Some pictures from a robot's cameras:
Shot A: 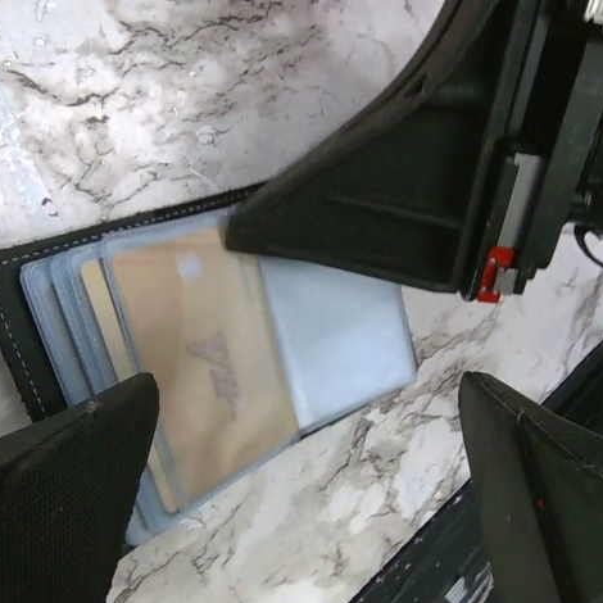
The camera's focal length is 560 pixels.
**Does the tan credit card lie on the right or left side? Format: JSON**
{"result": "left"}

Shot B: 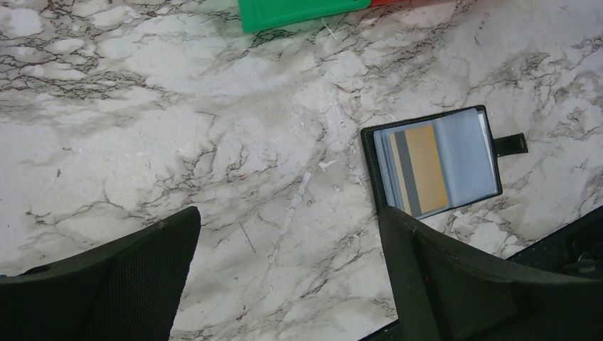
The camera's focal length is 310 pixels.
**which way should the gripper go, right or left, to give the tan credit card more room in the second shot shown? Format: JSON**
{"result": "left"}

